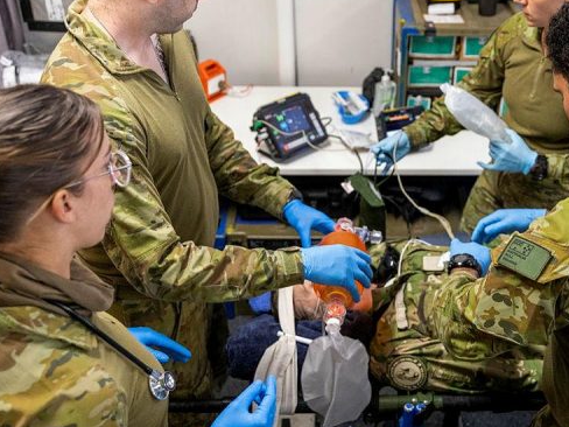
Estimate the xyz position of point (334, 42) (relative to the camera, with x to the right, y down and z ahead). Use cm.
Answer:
(27, -91, 325)

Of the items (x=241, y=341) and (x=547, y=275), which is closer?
(x=547, y=275)

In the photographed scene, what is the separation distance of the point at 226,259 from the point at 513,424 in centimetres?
158

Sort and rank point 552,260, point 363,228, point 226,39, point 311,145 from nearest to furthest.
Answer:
point 552,260 < point 363,228 < point 311,145 < point 226,39

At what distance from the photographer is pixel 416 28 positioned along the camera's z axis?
101 inches

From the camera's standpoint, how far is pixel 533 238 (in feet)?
3.52

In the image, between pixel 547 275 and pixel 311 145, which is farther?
pixel 311 145

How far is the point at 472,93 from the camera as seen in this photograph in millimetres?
2156

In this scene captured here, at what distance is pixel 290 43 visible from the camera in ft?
10.5

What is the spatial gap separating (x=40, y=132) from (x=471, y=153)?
2120 mm

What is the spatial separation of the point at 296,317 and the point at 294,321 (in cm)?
7

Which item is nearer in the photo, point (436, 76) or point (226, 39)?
point (436, 76)

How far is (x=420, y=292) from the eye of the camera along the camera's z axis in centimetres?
185

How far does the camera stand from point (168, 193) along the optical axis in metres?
1.50

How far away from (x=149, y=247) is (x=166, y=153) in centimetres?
24

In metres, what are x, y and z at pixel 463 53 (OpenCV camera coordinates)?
(0.80, -0.72, 2.67)

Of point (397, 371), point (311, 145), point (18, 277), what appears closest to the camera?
point (18, 277)

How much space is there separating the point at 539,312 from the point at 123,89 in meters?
0.97

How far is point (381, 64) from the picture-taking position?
3305 millimetres

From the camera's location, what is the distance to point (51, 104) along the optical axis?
0.91 metres

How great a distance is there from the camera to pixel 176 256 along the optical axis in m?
1.34

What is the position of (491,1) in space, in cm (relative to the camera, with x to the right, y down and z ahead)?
(92, -94, 263)

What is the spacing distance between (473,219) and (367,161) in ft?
1.74
